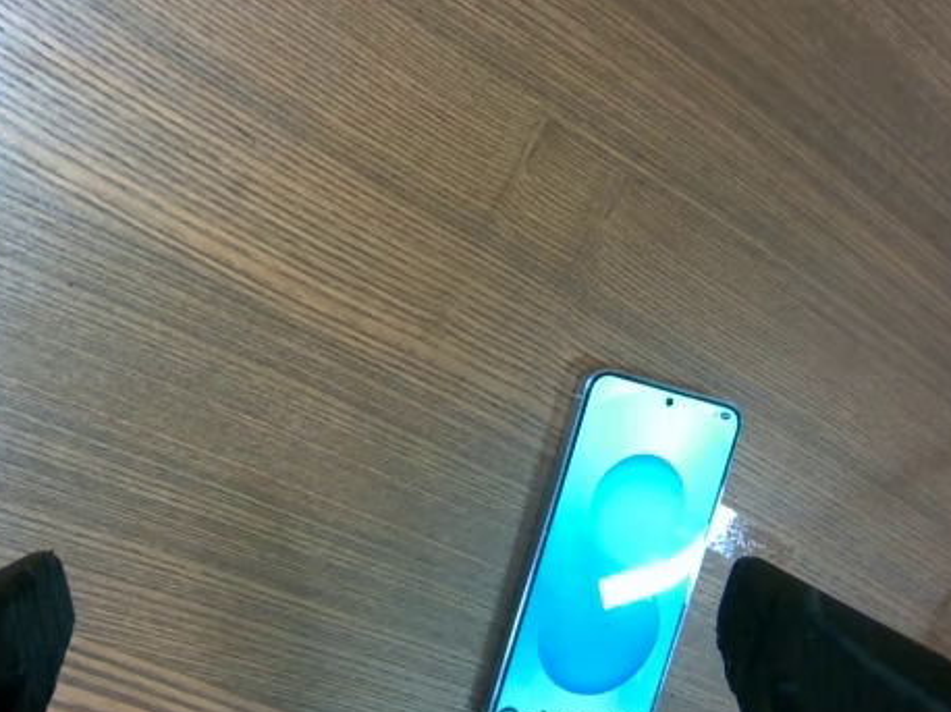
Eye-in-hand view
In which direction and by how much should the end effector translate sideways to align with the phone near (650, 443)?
9.1 cm to the right
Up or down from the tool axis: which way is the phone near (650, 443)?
down
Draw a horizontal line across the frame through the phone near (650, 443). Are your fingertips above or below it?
below
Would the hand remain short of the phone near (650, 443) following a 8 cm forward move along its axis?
yes
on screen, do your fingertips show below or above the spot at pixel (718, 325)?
below
